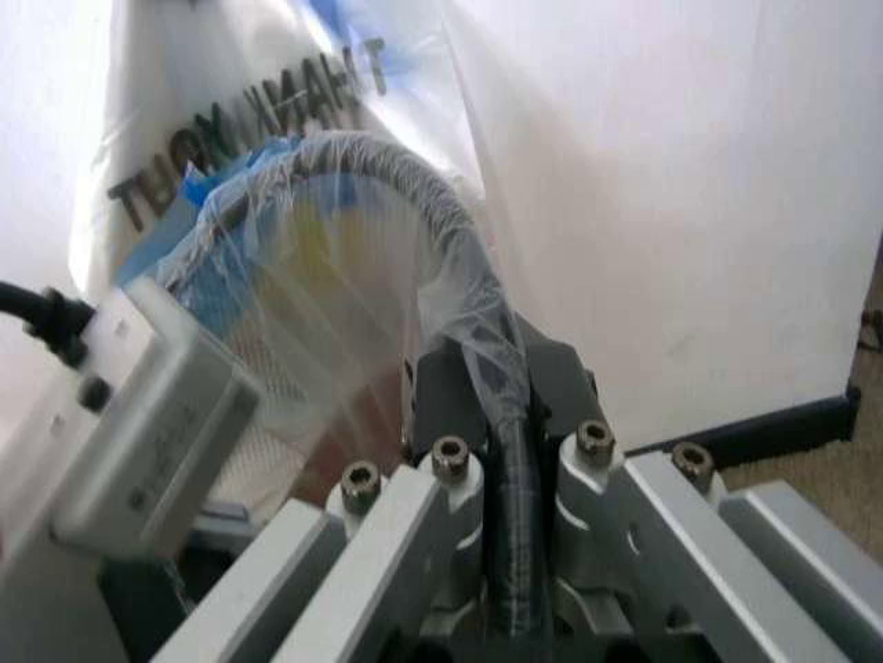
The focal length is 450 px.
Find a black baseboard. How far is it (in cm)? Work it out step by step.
Location: (805, 427)
Edge pixels: (743, 420), (755, 460)
Apparent size = sqrt((755 - 743)**2 + (460 - 420)**2) = 42 px
Physical size ~ 4.7 cm
Distance = focal length * physical size / apparent size = 450 * 4.7 / 42 = 50.4 cm
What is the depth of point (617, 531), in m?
0.082
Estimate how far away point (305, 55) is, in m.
0.304
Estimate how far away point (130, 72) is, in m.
0.308
